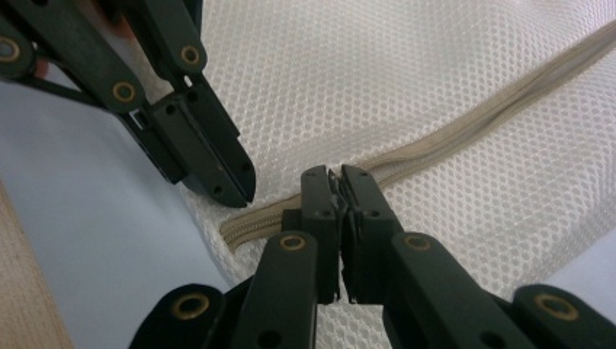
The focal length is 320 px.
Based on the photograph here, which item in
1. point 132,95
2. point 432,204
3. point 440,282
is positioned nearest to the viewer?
point 440,282

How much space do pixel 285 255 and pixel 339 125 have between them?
60 millimetres

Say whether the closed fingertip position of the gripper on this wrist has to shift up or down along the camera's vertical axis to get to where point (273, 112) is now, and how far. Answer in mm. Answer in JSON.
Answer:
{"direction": "up", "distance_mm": 30}

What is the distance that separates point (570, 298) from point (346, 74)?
0.324 feet

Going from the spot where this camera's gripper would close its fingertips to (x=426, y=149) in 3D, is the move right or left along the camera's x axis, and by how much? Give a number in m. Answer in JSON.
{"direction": "right", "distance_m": 0.033}

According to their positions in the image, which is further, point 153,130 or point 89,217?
point 89,217

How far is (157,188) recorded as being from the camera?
0.11m

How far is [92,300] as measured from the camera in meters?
0.10

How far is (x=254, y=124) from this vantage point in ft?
0.34

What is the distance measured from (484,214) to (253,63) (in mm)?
99

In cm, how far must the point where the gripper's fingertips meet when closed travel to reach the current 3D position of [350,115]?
3.1

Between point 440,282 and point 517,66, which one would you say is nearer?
point 440,282

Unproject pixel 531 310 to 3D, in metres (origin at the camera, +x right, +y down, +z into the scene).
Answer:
(0.038, 0.023, 0.053)

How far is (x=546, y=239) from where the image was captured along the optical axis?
0.10 meters

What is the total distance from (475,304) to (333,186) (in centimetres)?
5.0

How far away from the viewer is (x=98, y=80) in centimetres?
7.4

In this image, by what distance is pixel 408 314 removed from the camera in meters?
0.06

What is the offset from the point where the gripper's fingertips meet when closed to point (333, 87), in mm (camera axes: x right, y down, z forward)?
(1, -42, 9)

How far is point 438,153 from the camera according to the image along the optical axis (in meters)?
0.11

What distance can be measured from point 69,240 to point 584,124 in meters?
0.20

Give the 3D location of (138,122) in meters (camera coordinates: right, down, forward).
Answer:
(-0.045, -0.014, 0.085)

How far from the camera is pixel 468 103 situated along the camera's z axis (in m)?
0.13

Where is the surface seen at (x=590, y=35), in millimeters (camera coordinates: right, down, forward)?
(151, -74, 167)

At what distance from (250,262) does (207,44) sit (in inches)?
3.16

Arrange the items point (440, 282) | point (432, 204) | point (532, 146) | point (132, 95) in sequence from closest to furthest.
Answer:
1. point (440, 282)
2. point (132, 95)
3. point (432, 204)
4. point (532, 146)

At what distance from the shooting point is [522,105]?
0.14 m

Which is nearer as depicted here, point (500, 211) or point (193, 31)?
point (193, 31)
